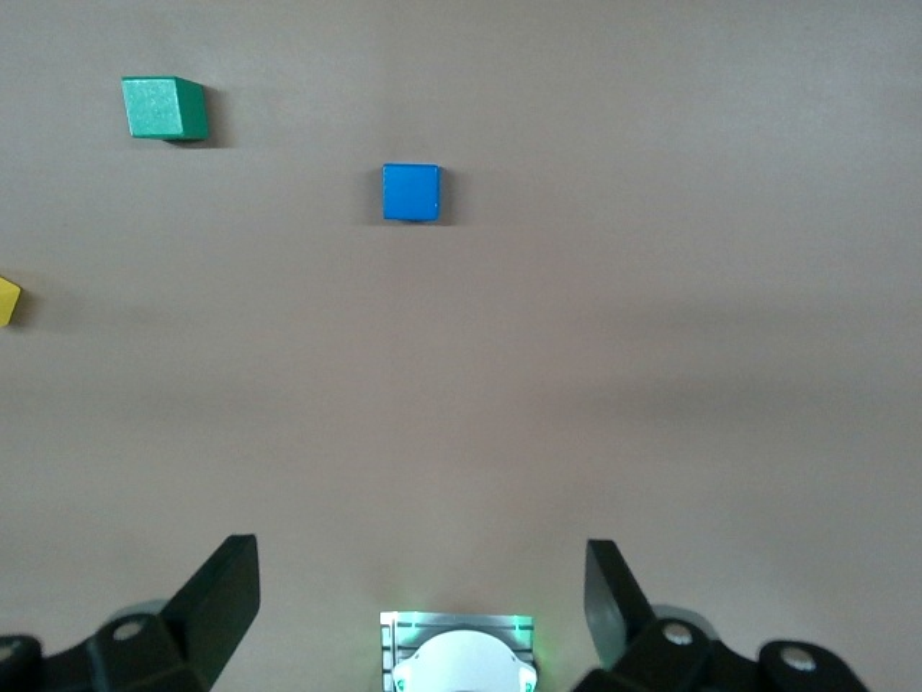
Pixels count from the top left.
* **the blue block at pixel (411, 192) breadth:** 2.1 inches
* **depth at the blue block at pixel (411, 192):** 20.1 inches
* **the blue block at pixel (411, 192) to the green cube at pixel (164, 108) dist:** 9.0 inches
